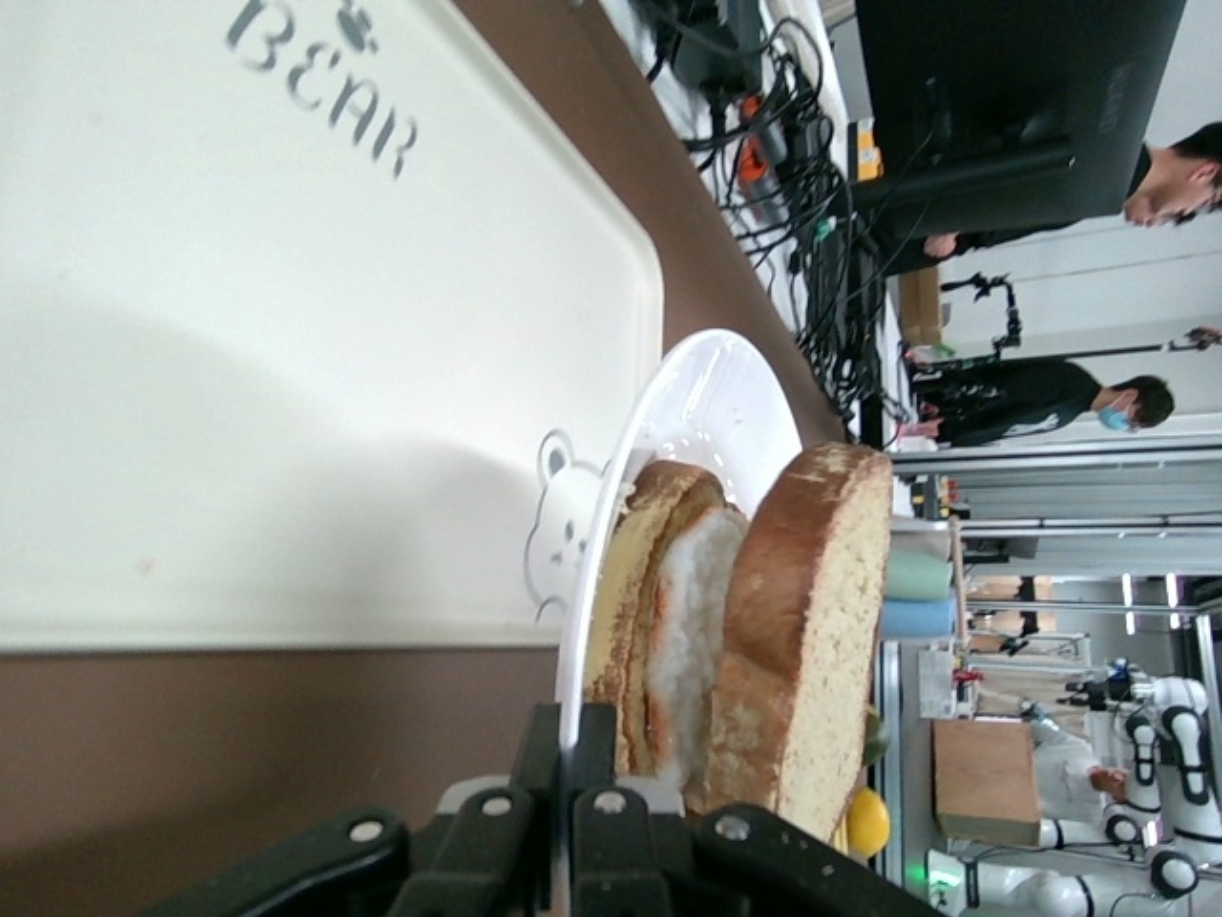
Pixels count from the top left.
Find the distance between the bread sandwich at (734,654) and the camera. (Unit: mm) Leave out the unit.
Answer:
167
